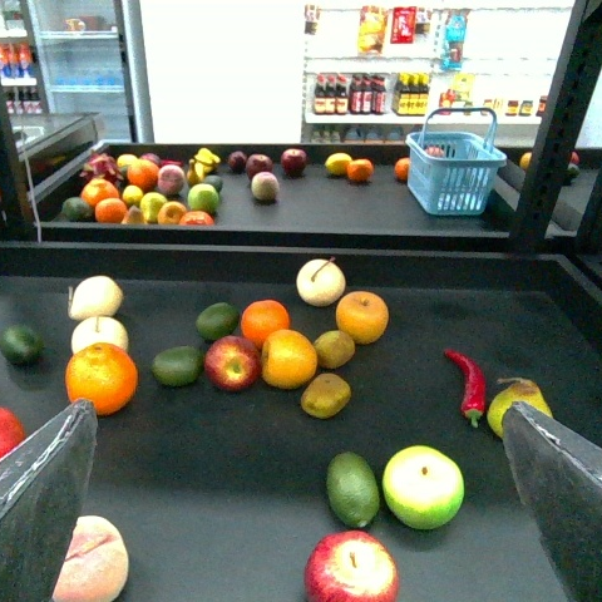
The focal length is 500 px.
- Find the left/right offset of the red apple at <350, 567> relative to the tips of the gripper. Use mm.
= right 73
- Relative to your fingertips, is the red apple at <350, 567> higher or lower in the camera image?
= lower
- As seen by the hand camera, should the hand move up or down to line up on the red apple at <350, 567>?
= down
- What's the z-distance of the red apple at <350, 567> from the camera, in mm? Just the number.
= 425
